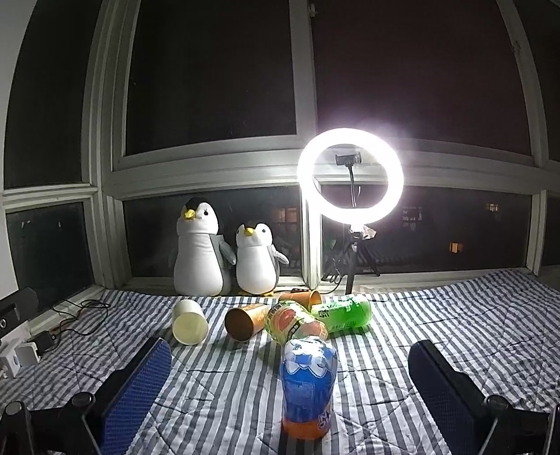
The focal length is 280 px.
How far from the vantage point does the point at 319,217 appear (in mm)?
829

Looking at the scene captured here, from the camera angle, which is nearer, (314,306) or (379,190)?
(314,306)

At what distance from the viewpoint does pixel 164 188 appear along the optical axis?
0.848 meters

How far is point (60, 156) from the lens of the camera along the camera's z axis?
70.1 cm

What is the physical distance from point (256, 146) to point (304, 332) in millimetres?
554

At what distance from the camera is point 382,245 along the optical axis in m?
0.868

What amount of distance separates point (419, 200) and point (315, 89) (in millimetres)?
473

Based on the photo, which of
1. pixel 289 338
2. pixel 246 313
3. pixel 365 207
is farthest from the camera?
pixel 365 207

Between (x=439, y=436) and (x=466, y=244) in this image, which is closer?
(x=439, y=436)

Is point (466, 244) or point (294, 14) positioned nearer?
point (294, 14)

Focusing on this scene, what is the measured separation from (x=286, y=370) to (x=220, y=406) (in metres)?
0.155

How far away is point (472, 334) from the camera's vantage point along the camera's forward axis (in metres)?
0.460

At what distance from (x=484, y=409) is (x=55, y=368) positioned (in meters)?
0.646

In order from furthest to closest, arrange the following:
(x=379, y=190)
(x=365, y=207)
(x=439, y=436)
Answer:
(x=379, y=190) → (x=365, y=207) → (x=439, y=436)

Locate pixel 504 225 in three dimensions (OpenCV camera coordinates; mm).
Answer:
(816, -32, 803)

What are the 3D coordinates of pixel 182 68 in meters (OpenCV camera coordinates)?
(-0.326, -0.542, 0.811)

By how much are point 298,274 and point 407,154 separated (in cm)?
50.6

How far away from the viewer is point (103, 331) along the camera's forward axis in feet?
1.825

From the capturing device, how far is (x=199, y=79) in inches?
32.00

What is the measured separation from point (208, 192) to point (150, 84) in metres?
0.456

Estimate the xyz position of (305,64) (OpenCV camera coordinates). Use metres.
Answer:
(0.073, -0.499, 0.759)

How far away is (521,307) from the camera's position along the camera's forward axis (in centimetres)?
49.0

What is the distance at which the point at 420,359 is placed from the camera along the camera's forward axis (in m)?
0.092
